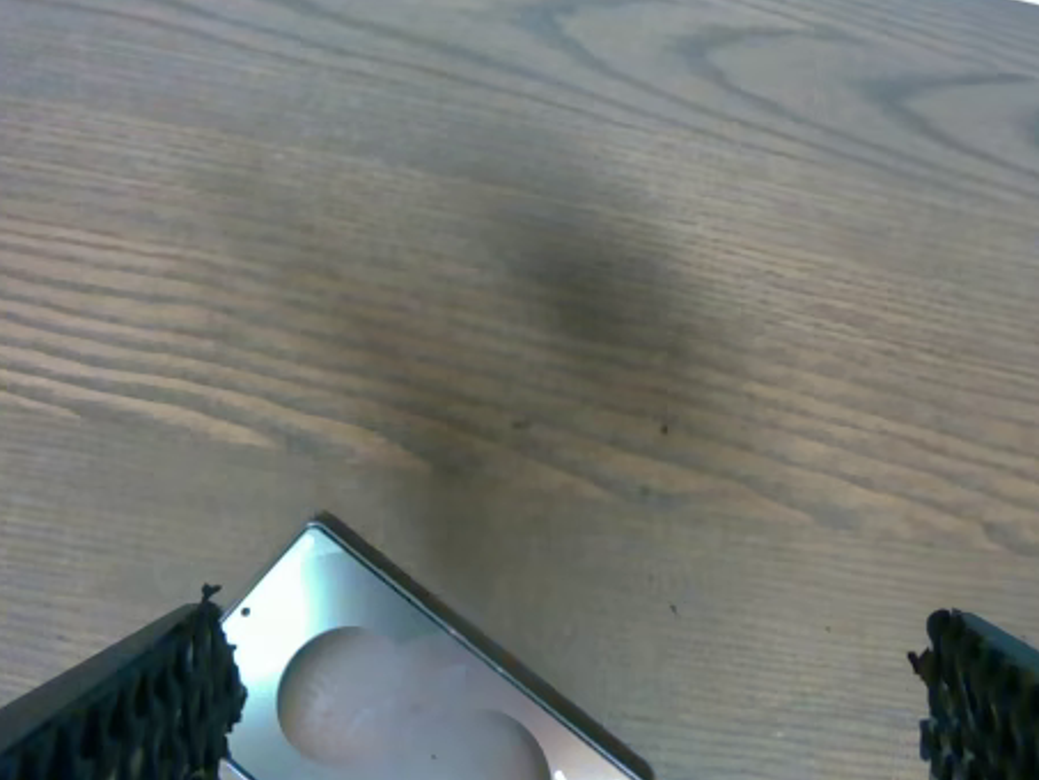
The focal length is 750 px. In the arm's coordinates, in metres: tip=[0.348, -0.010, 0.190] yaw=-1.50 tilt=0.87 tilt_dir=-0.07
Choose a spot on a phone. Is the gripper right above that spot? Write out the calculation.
Phone: at (397, 712)
Going straight down, the gripper lands at: (509, 686)
Offset right in the picture ~ -0.038 m
Offset up in the picture ~ -0.008 m
Picture right, in the arm's axes = (cos(yaw), sin(yaw)) = (cos(-1.50), sin(-1.50)) = (0.071, -0.997)
Picture up, in the arm's axes = (-sin(yaw), cos(yaw)) = (0.997, 0.071)
Move = offset right * picture right + offset up * picture up = -0.038 * (0.071, -0.997) + (-0.008) * (0.997, 0.071) = (-0.011, 0.037) m
New position = tip + move = (0.348, -0.010) + (-0.011, 0.037) = (0.337, 0.027) m
Length of the move = sqrt((-0.011)**2 + 0.037**2) = 0.039 m
Lined up (within 0.02 m)? 0.039 >= 0.02, so no
